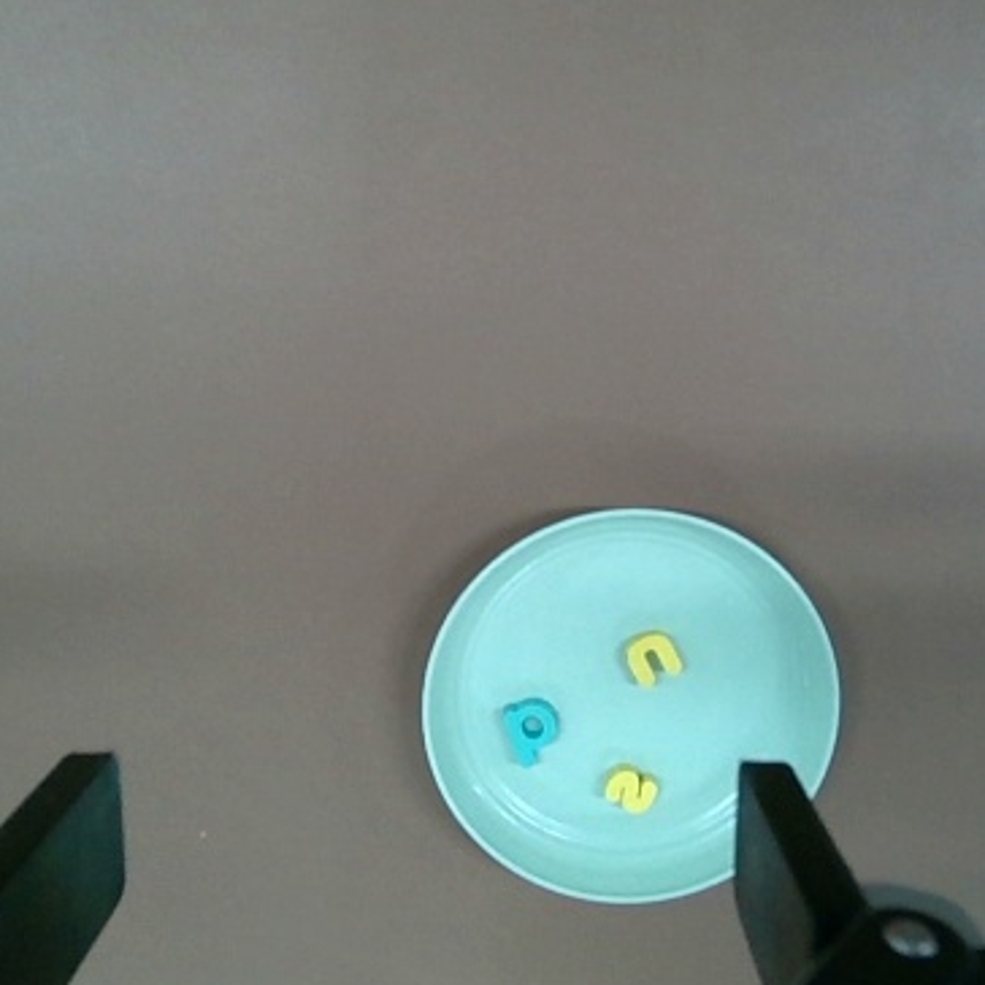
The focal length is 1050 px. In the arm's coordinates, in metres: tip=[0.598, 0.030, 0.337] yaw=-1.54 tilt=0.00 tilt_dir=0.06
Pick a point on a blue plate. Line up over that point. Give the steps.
Blue plate: pixel (539, 707)
Spot straight below the gripper: (477, 448)
Gap right in the picture ≈ 0.027 m
Gap up in the picture ≈ -0.127 m
Picture right, in the arm's axes = (cos(yaw), sin(yaw)) = (cos(-1.54), sin(-1.54)) = (0.031, -1.000)
Picture up, in the arm's axes = (-sin(yaw), cos(yaw)) = (1.000, 0.031)
Move = gap right * picture right + gap up * picture up = 0.027 * (0.031, -1.000) + (-0.127) * (1.000, 0.031) = (-0.126, -0.031) m
New position = tip + move = (0.598, 0.030) + (-0.126, -0.031) = (0.472, -0.001) m
Length of the move = sqrt((-0.126)^2 + (-0.031)^2) = 0.130 m
Lined up already (within 0.02 m)? 0.130 >= 0.02, so no
